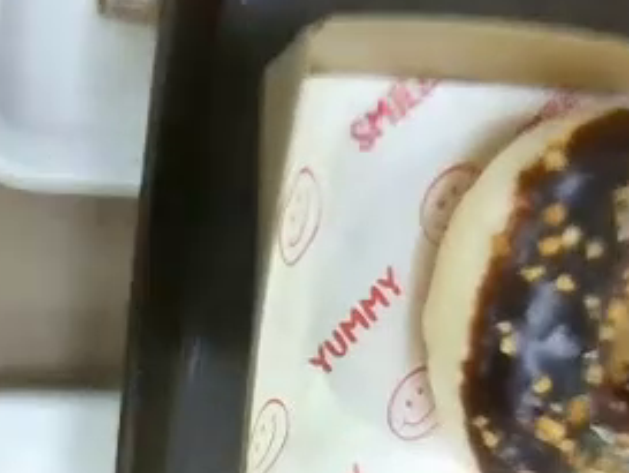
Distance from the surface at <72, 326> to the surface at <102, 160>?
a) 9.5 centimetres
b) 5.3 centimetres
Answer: a
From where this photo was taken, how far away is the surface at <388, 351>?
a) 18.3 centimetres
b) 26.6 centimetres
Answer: a
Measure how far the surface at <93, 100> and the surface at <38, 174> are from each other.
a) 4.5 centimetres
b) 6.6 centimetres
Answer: a
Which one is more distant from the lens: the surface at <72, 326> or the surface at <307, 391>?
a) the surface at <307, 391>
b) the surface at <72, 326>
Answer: b
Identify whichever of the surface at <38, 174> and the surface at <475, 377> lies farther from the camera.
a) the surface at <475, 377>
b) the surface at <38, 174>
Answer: b
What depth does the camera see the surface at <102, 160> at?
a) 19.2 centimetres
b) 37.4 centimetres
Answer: b
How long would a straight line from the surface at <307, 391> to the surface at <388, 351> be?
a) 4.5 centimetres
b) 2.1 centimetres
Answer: b
